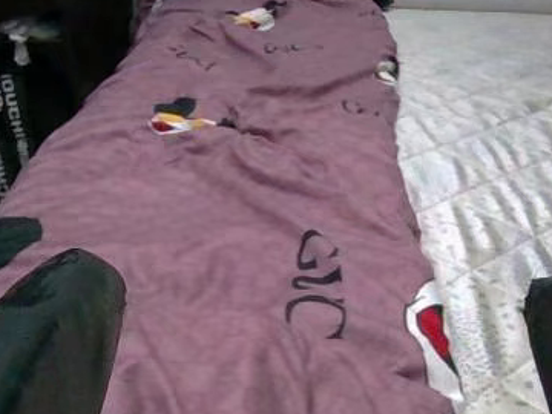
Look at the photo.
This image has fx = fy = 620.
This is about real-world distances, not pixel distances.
(1) Now find how far the spot at <416, 163> is from the spot at <353, 52>. Round it. Tell me briefly.
Solution: Somewhere around 13 inches.
(2) Report the depth value at the spot at <140, 373>. Round it. Answer in a sentence.
Solution: That's 12 inches.
(3) At what distance from the camera does the spot at <427, 220> appear? Round it. Tell me briefly.
Solution: Roughly 25 inches.
(4) From the camera, how far is the spot at <218, 49>? Round it. Answer in a sentence.
Solution: It's roughly 40 inches from the lens.
(5) is the spot at <353, 52> closer than 50 inches to the camera
Solution: Yep
(6) What is the depth value of the spot at <71, 198>? Round it. Tell me briefly.
Solution: Roughly 25 inches.
(7) Estimate the camera's range to the spot at <416, 163>. Round it. Tell me briefly.
Solution: Estimated at 29 inches.
